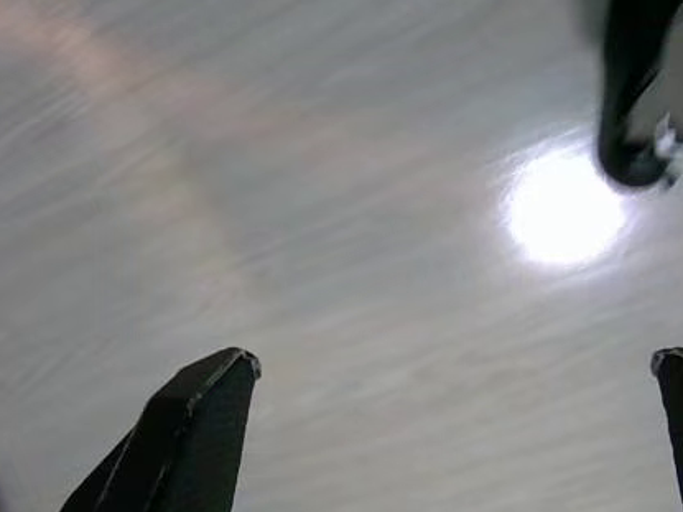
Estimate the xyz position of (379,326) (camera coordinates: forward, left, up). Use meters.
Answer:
(0.604, -0.035, -0.064)

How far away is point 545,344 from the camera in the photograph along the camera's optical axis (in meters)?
0.579

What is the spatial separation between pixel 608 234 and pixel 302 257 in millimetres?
265

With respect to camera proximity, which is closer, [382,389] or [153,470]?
[153,470]

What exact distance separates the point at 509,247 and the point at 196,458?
509 millimetres

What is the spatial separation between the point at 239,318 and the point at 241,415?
0.528 metres

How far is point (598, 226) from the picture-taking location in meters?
0.545

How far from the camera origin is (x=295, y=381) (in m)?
0.634

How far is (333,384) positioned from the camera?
628 mm

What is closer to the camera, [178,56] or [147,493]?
[147,493]

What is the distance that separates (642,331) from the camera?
55.6cm

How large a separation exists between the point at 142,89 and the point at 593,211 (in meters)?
0.386

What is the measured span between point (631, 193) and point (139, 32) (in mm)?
419

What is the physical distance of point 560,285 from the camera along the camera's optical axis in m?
0.562

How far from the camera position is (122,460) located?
2.98 inches

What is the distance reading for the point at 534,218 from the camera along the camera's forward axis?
0.553 m

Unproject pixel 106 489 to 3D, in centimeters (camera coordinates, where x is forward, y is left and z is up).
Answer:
(7.2, 2.5, -2.5)

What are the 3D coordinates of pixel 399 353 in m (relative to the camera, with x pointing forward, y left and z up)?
(0.608, -0.053, -0.089)

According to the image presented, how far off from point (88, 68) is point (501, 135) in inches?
13.46

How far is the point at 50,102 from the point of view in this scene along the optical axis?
23.36 inches
